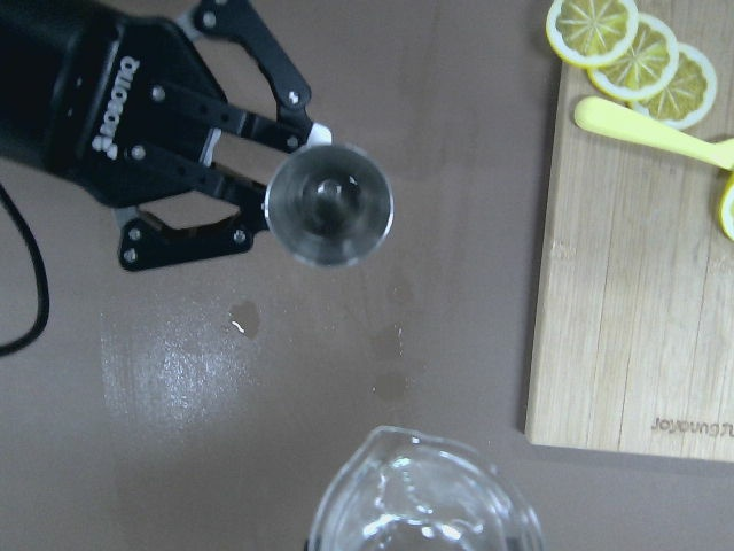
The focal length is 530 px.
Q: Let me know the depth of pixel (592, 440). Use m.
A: The distance between the lens and pixel (592, 440) is 0.385 m.
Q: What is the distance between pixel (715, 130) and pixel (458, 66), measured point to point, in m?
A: The segment joining pixel (715, 130) and pixel (458, 66) has a length of 0.181 m.
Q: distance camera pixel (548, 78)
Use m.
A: Seen from the camera, pixel (548, 78) lies at a depth of 0.381 m.
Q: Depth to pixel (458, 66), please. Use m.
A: In this image, the depth of pixel (458, 66) is roughly 0.383 m.
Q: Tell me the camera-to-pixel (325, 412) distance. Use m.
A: The camera is separated from pixel (325, 412) by 0.412 m.
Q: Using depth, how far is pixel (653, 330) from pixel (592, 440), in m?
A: Pixel (653, 330) and pixel (592, 440) sit about 0.090 m from each other.
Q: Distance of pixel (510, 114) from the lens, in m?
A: In camera coordinates, pixel (510, 114) has a depth of 0.384 m.
